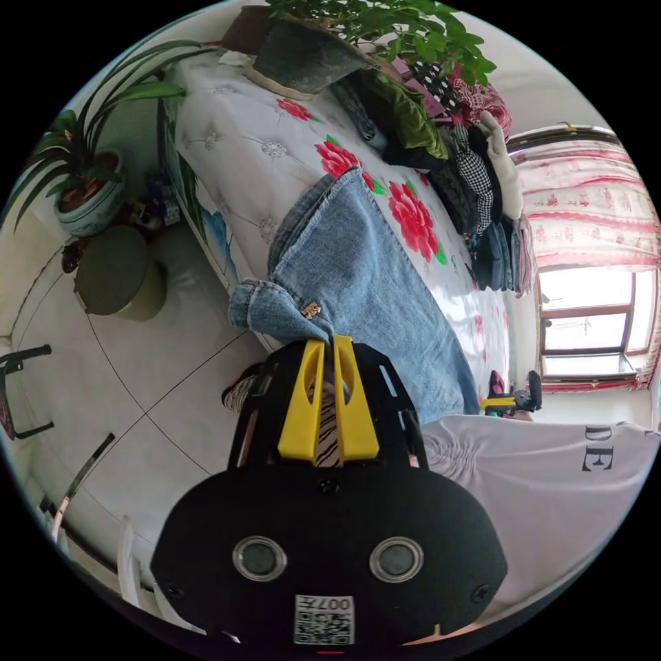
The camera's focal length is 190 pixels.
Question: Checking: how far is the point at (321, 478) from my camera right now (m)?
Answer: I'd say 0.048 m.

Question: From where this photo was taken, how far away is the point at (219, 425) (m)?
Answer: Roughly 0.828 m.

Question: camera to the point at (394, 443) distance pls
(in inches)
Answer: Roughly 2.5 in from the viewpoint.

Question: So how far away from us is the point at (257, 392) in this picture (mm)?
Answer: 81 mm from the camera.

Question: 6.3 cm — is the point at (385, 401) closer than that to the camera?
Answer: no

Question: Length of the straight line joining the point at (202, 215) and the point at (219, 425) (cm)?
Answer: I'd say 91.4 cm.

